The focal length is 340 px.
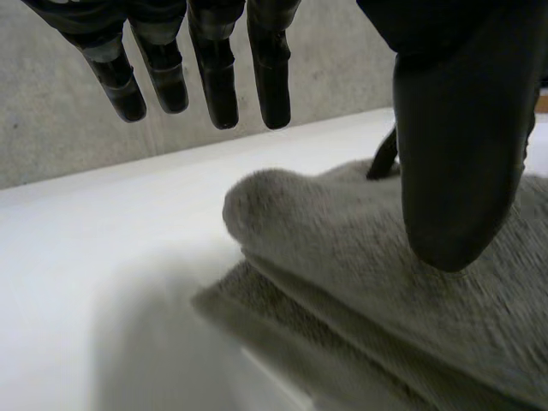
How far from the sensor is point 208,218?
0.357 meters

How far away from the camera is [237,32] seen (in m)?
0.696

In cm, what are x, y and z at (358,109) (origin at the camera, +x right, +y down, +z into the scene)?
(22.5, -26.8, 90.5)

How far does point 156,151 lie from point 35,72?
9.10 inches

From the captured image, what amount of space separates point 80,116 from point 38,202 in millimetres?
205

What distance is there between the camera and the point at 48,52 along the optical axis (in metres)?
0.557

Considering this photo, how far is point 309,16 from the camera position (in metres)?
0.763

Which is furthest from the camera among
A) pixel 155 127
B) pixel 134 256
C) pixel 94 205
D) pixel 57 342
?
pixel 155 127

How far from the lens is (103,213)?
0.398 m

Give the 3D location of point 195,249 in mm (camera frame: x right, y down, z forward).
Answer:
(-70, 37, 298)

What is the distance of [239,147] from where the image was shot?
0.669 metres

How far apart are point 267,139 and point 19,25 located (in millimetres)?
458

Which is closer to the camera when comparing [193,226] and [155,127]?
[193,226]

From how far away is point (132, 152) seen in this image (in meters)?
0.664

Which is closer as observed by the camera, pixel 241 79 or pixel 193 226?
pixel 193 226

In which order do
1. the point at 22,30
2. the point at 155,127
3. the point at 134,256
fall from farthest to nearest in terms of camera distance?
the point at 155,127, the point at 22,30, the point at 134,256

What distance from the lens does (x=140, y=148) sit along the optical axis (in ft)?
2.199

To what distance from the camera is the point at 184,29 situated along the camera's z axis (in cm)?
64.4

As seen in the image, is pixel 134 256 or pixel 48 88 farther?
pixel 48 88

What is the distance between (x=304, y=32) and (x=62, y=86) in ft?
1.690

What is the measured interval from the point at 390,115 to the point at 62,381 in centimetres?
84.2

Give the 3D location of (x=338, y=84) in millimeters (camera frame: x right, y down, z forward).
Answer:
(162, -316, 853)

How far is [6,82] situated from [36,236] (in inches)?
13.87
